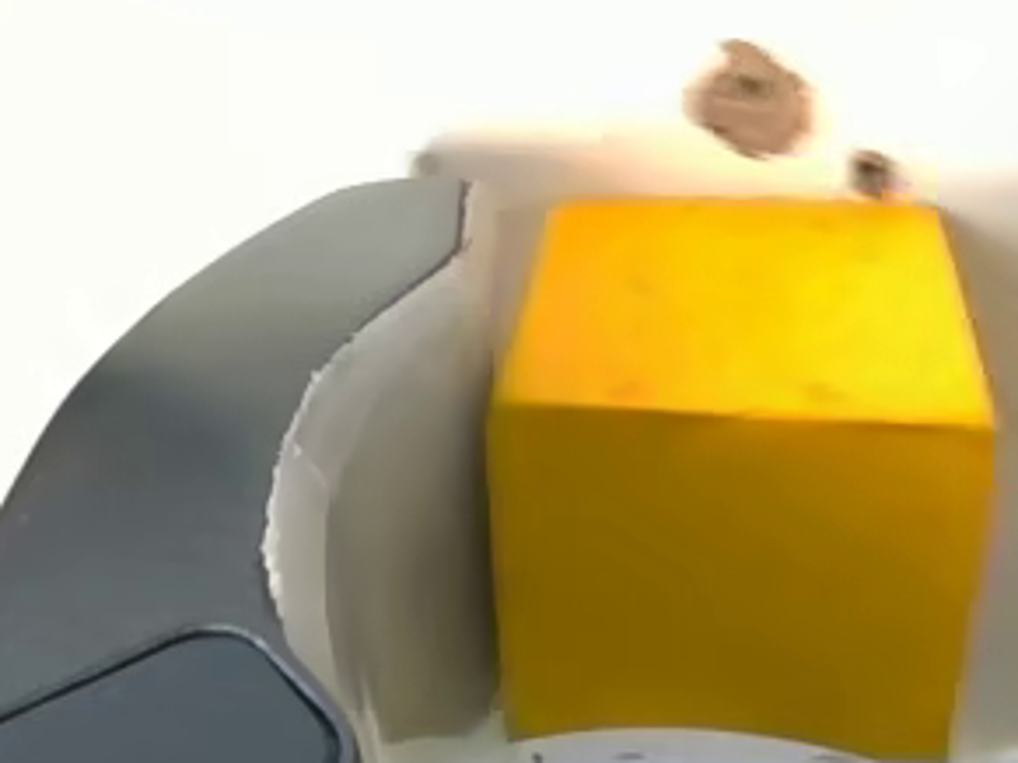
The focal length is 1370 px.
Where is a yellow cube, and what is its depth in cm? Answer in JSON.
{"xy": [739, 467], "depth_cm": 10.8}
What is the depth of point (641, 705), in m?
0.118
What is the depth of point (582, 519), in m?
0.112
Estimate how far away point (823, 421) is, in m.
0.105
